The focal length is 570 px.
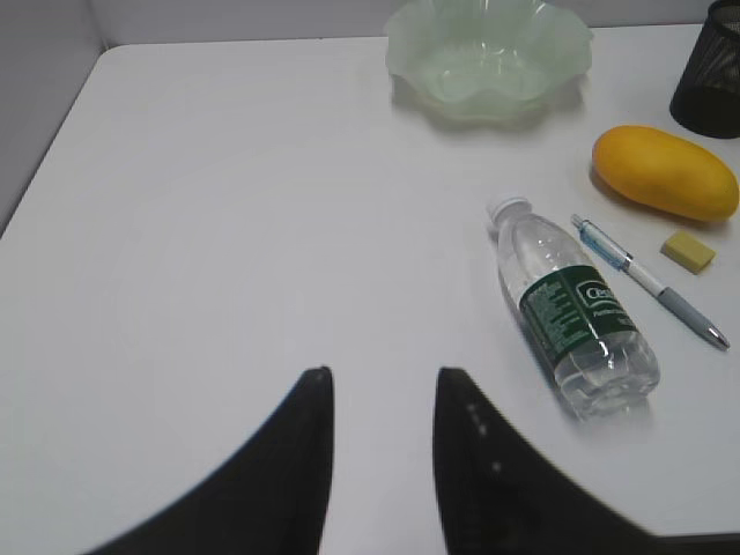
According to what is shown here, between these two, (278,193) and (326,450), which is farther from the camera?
(278,193)

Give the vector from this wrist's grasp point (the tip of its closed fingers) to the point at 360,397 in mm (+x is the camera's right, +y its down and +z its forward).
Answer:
(-9, 61, 259)

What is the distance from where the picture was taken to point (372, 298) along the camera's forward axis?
17.03 inches

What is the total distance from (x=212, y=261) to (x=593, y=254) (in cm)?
30.7

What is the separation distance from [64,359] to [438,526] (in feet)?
0.916

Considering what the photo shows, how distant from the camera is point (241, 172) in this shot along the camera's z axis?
53.3 centimetres

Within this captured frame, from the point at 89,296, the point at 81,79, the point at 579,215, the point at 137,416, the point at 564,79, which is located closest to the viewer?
the point at 137,416

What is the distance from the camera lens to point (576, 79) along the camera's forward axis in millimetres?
617

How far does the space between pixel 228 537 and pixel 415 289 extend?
37.7cm

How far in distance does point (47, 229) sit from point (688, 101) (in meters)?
0.594

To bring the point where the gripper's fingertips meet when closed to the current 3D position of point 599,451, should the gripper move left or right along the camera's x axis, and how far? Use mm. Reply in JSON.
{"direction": "right", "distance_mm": 139}

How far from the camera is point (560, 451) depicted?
353mm

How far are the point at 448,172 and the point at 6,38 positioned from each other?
40.7 cm

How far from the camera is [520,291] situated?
39.5 cm

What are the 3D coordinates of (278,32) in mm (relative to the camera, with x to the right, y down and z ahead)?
(-110, -270, 687)

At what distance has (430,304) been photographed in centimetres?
42.7

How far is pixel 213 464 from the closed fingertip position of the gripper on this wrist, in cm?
27.0

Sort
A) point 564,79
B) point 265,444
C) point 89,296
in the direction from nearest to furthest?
point 265,444
point 89,296
point 564,79

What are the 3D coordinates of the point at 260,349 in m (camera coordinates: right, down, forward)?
(-0.078, 0.066, 0.406)

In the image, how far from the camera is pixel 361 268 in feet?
1.484

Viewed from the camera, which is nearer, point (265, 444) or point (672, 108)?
point (265, 444)

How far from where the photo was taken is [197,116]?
0.593m

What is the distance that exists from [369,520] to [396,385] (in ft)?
0.286

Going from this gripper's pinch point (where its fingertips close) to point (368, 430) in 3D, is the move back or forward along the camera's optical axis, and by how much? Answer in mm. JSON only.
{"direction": "forward", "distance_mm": 244}

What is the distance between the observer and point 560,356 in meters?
0.356

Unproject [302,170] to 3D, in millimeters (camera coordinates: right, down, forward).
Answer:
(-63, -82, 533)

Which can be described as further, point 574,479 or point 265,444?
point 574,479
